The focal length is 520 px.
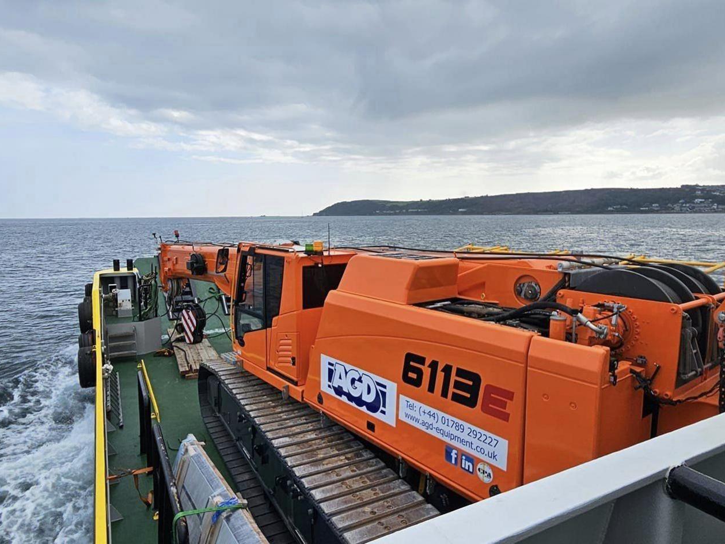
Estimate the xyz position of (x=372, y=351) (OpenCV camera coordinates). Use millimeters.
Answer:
(109, 772, 5061)

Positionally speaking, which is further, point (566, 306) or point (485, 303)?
point (485, 303)

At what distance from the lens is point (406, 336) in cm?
468

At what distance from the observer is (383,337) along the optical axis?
492 centimetres

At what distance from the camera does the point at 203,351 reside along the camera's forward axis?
1198 centimetres

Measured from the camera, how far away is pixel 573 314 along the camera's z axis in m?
3.71

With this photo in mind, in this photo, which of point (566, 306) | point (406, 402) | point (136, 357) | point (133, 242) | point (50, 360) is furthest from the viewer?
point (133, 242)

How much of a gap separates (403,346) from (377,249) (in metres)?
2.78

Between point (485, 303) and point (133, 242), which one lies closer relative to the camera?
point (485, 303)

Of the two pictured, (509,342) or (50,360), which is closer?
(509,342)

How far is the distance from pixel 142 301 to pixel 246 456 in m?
9.47

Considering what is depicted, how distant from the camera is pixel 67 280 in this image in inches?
1486

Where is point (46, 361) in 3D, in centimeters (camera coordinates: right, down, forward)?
(-1009, 286, 1762)

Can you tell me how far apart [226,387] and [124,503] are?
6.14 feet

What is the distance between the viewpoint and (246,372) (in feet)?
25.8

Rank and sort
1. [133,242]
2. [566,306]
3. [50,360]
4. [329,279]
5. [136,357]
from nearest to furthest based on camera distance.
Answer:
1. [566,306]
2. [329,279]
3. [136,357]
4. [50,360]
5. [133,242]

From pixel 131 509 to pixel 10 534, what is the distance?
2815mm

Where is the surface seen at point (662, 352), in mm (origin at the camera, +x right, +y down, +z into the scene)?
(2267, 608, 3738)

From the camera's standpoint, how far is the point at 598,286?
13.9ft

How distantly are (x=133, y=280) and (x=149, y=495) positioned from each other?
9.65 metres

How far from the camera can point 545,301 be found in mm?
4221

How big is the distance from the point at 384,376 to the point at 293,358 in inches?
73.9

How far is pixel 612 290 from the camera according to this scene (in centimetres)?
412
